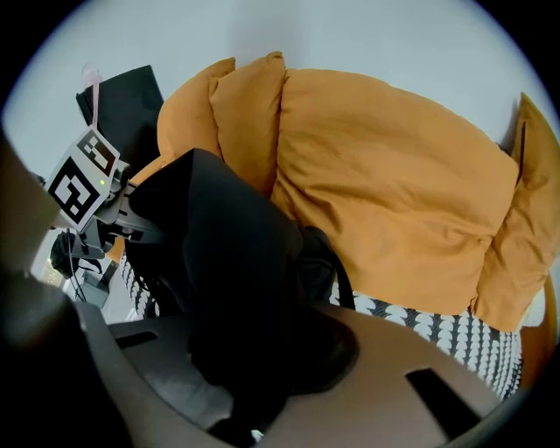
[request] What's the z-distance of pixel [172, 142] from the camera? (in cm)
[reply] 29.5
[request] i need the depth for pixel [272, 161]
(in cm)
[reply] 26.6
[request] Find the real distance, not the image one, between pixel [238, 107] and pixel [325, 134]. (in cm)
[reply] 18.7
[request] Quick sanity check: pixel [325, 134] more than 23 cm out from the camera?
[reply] no
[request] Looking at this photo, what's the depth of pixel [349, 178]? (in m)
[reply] 0.159
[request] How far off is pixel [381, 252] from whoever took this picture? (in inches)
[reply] 6.2
